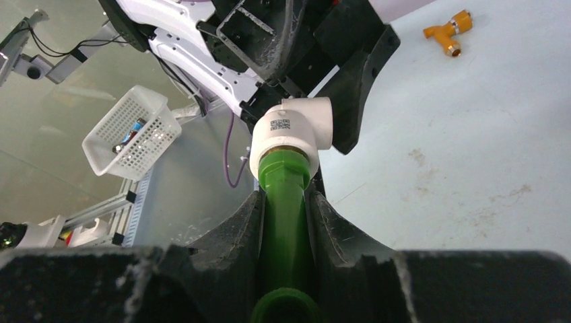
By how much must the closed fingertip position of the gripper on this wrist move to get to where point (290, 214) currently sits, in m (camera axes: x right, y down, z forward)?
(0.002, 0.003, -0.031)

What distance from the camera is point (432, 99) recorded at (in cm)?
51.8

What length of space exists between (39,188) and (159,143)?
104.7 cm

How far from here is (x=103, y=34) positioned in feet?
2.25

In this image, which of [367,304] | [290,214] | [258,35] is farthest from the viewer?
[258,35]

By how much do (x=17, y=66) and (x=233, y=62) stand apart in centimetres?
62.6

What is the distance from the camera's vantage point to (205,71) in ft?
1.60

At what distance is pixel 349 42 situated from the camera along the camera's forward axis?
0.766 feet

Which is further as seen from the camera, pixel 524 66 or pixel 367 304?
pixel 524 66

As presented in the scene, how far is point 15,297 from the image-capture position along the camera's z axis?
31 millimetres

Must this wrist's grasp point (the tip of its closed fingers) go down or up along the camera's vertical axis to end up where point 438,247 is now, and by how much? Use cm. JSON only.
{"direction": "down", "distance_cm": 9.7}

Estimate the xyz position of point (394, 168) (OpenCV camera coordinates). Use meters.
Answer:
(0.176, 0.011, 0.477)

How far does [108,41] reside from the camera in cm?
68.5

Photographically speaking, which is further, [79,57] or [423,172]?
[79,57]

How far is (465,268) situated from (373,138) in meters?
0.52

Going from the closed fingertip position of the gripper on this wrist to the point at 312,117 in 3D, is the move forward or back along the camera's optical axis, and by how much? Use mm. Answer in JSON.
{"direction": "forward", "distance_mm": 21}

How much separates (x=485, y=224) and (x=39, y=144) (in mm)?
1622

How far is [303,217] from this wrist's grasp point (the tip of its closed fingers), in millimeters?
30

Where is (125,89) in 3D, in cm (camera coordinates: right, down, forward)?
(-64.5, -28.7, 114.3)

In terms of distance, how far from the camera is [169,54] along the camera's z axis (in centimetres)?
48.8

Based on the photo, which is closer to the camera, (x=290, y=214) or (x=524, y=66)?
(x=290, y=214)

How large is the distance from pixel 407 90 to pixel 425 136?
121 millimetres

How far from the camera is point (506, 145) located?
0.41m

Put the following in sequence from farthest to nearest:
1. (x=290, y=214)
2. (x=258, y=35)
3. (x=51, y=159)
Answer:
(x=51, y=159) > (x=258, y=35) > (x=290, y=214)

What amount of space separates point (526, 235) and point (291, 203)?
37.0 cm

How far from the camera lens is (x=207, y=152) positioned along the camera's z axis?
0.74 meters

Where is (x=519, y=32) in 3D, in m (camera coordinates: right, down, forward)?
(0.414, -0.232, 0.512)
